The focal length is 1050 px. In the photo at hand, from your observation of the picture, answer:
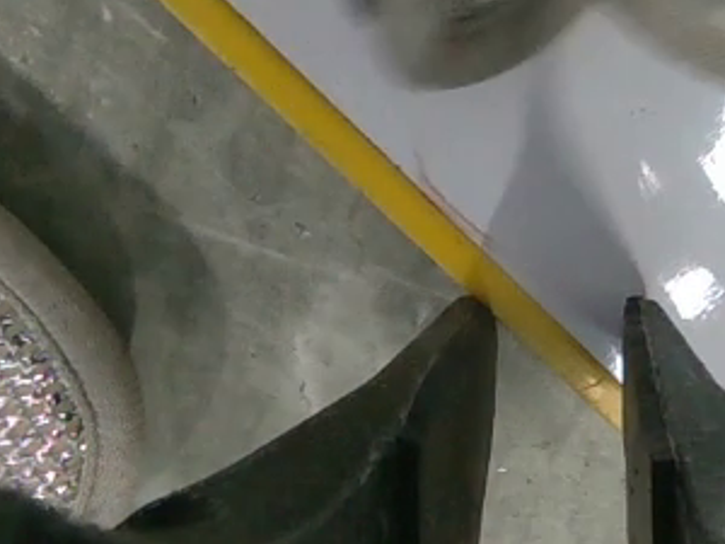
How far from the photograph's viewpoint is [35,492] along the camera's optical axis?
140 millimetres

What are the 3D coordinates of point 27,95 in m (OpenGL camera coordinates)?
(-0.039, 0.021, -0.135)

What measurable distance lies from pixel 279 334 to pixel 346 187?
2.5 centimetres

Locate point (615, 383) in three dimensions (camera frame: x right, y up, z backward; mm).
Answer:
(37, -16, -150)

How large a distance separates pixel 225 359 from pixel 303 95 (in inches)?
1.61

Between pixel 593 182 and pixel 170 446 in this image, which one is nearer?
pixel 593 182

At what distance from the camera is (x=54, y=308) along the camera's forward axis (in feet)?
0.43

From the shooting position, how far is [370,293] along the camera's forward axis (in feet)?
0.48

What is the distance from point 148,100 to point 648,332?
2.62 inches

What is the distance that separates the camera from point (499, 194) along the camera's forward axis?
13.6 centimetres

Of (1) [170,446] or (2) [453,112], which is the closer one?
(2) [453,112]

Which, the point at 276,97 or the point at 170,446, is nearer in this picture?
the point at 276,97

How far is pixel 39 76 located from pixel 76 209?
0.058 feet

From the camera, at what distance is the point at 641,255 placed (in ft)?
0.46

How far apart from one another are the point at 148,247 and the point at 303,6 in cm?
3.9

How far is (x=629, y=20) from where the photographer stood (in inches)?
4.87

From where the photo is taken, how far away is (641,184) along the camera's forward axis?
5.27 inches

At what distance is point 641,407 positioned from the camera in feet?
0.35

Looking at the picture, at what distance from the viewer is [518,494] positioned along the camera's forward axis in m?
0.16

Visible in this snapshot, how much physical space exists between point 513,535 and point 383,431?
0.08 m

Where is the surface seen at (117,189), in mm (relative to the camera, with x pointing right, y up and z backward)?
(-30, 11, -140)
